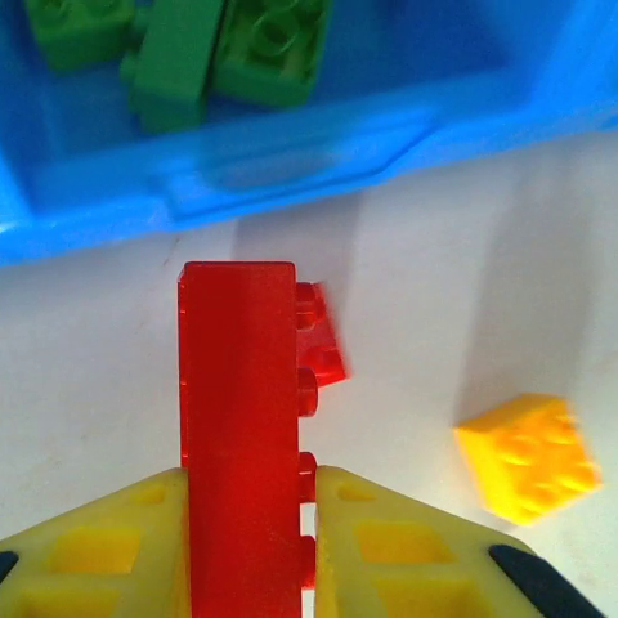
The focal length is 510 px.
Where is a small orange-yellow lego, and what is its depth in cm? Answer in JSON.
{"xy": [528, 457], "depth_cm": 15.9}
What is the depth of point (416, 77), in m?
0.172
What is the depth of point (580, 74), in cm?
11.9
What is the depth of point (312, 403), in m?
0.087
